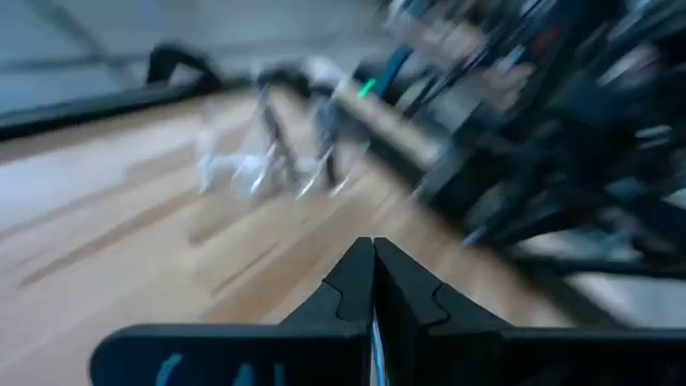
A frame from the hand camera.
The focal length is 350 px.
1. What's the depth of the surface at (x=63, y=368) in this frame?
22.3 centimetres
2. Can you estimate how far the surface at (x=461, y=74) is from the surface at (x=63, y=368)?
150.9 centimetres
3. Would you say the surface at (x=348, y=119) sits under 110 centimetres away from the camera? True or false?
true
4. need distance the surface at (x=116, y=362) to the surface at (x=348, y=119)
59.3 centimetres
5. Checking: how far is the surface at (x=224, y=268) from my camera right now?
32.2 centimetres
